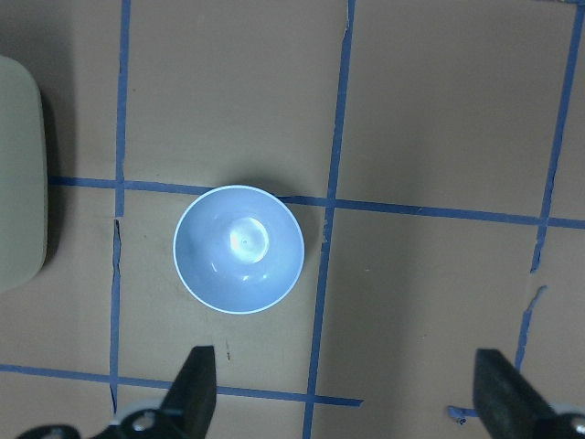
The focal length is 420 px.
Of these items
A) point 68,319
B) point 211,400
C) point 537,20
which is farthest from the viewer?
point 68,319

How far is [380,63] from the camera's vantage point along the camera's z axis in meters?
0.45

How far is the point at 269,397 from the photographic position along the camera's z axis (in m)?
0.52

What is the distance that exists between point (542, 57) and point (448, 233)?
0.21 meters

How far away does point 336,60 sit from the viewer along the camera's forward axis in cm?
45.5

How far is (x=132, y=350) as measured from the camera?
0.51 meters

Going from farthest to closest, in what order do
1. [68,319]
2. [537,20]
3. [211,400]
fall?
[68,319], [537,20], [211,400]

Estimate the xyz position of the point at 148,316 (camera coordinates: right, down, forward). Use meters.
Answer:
(-0.175, 0.114, 0.507)

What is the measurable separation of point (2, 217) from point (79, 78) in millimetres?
171

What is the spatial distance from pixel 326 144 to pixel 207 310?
0.24m

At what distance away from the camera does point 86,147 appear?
477 mm

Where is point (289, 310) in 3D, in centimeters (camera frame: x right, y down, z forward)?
(-0.6, 10.5, 50.1)

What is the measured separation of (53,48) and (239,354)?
1.326ft

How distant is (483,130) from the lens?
0.46m

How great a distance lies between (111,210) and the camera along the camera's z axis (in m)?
0.49

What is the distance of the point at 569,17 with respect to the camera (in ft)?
1.45

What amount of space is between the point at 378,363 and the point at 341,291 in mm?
100

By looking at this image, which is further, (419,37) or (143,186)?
(143,186)

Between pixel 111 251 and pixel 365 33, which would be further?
pixel 111 251

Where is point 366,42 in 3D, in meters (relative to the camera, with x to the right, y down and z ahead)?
(0.076, -0.190, 0.452)

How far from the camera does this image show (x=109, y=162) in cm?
47.9

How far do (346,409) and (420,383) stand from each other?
0.09 meters

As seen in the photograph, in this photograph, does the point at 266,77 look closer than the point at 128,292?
Yes
